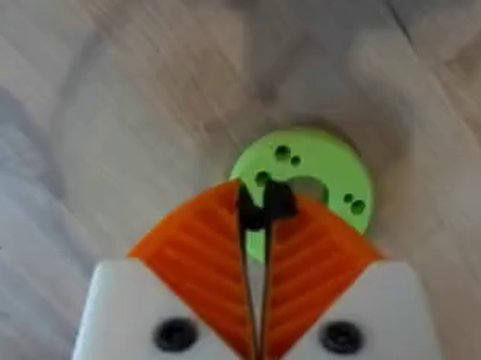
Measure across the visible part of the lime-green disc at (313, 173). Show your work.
Real size ≈ 8.0 cm
Edge pixels: (243, 155), (371, 189)
Size in the image = sqrt((371 - 243)^2 + (189 - 155)^2) = 132 px
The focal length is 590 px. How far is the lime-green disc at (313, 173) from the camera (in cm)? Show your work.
Depth = focal length * real size / size in the image = 590 * 8.0 / 132 = 35.8 cm
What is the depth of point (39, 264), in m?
0.380
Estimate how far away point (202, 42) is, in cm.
34.2
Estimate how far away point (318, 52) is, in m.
0.346
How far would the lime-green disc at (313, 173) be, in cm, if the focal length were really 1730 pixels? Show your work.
Depth = focal length * real size / size in the image = 1730 * 8.0 / 132 = 104.8 cm
